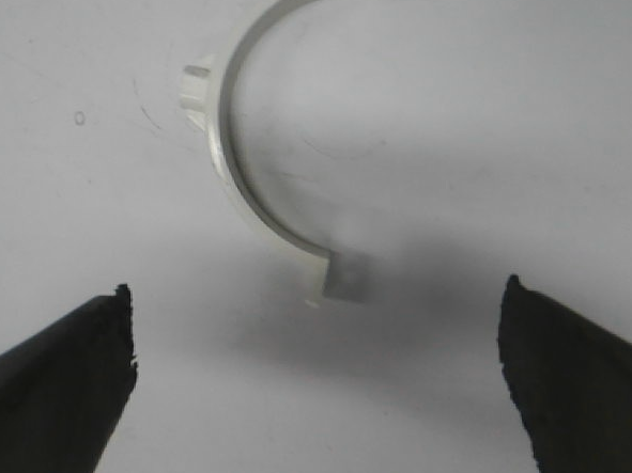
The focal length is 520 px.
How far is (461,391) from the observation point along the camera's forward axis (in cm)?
23.8

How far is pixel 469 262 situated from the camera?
23.1cm

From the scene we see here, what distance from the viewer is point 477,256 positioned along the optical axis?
0.757 feet

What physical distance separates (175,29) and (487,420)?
21.9 cm

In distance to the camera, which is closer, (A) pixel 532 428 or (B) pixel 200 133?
(A) pixel 532 428

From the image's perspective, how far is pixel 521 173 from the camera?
0.23 m

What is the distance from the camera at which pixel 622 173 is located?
225 millimetres

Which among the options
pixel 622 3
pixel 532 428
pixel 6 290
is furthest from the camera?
pixel 6 290

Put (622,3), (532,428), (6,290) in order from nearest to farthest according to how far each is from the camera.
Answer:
(532,428) < (622,3) < (6,290)

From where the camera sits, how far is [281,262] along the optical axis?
23.3cm

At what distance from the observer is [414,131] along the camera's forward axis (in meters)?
0.23

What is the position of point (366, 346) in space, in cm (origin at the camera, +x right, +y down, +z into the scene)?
(2.2, 4.9, 23.7)

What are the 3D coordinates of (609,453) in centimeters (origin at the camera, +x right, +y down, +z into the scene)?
(4.1, 3.0, 7.6)

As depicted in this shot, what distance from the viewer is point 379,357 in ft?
0.78

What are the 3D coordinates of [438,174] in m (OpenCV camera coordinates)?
(0.053, -0.027, 0.227)

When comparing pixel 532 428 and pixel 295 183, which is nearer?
pixel 532 428

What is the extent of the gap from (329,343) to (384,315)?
2.7 centimetres

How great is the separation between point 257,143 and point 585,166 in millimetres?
141

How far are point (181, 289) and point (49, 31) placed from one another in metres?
0.13

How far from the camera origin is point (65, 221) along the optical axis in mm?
234

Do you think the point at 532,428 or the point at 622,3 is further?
the point at 622,3

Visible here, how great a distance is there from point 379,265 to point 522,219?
0.07m
